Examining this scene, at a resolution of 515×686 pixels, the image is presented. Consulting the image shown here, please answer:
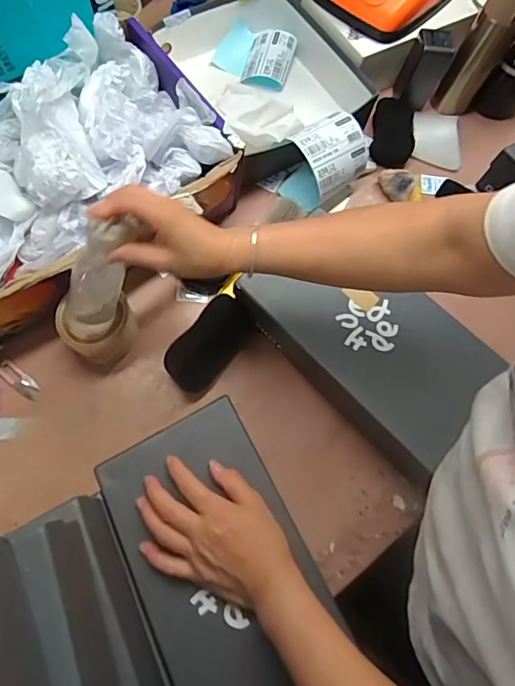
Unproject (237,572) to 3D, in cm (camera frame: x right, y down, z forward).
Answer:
(-2.3, 19.2, 48.6)

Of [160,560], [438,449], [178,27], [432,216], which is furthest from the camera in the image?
[178,27]

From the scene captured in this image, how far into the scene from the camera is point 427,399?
1.861ft

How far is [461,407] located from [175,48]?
686 mm

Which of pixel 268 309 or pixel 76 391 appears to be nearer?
pixel 268 309

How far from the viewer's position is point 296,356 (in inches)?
24.89

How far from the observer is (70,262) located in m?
0.524

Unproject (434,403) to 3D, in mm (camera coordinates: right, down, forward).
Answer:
(185, 53, 565)

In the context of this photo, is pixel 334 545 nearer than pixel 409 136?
Yes

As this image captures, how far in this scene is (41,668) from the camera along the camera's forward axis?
30.6 cm

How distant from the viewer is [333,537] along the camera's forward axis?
24.63 inches

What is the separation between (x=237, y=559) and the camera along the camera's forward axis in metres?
0.486

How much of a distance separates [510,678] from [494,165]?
612 millimetres

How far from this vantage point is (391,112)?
758 millimetres

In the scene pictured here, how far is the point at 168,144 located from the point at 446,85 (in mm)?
493

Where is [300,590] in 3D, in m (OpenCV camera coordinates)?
(0.031, 0.196, 0.472)

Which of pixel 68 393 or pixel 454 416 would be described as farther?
pixel 68 393

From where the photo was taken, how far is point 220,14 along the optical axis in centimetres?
71.3

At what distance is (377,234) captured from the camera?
1.403ft

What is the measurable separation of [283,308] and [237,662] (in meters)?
0.331

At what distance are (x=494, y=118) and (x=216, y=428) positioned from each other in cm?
69.8

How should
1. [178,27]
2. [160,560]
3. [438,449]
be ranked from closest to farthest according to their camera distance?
1. [160,560]
2. [438,449]
3. [178,27]

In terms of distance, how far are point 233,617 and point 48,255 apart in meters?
0.419
